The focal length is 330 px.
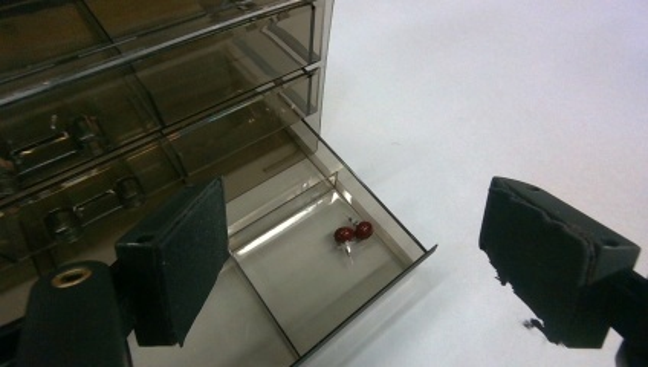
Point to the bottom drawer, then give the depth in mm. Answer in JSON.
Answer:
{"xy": [326, 265], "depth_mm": 179}

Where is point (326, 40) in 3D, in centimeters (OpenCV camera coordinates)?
(0.1, -6.6, 15.2)

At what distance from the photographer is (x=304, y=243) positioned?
18.4cm

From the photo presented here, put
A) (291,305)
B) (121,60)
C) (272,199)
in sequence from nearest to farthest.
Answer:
(121,60)
(291,305)
(272,199)

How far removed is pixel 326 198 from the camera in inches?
7.91

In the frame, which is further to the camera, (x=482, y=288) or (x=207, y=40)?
(x=482, y=288)

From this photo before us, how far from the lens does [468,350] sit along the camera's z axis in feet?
0.53

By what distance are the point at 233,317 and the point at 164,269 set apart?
11.0 cm

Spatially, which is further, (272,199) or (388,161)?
(388,161)

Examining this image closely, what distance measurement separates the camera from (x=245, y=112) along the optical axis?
0.504ft

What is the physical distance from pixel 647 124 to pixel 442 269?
22.9cm

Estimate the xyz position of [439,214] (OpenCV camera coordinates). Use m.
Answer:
(0.070, 0.019, 0.203)

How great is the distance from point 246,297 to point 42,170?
101 mm

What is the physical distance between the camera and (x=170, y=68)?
0.376 feet

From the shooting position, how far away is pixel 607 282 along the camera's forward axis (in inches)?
2.35

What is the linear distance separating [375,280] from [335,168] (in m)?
0.07

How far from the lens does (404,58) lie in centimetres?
28.2

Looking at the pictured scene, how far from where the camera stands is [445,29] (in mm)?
311
